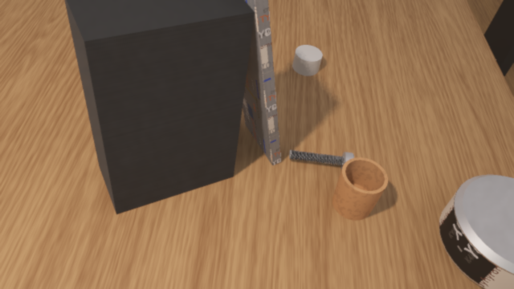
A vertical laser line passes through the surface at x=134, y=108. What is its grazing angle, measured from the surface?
0°.

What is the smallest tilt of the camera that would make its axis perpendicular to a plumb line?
47°.

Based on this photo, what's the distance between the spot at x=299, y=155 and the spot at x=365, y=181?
5 cm.

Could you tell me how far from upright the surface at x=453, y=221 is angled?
1°.

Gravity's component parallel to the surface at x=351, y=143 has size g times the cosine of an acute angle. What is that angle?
90°.

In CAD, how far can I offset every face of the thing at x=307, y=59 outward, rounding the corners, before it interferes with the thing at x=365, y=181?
14 cm.

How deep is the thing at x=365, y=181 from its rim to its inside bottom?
3 cm.

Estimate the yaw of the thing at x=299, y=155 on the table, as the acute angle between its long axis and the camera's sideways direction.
4°.

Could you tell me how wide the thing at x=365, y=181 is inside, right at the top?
3 cm.

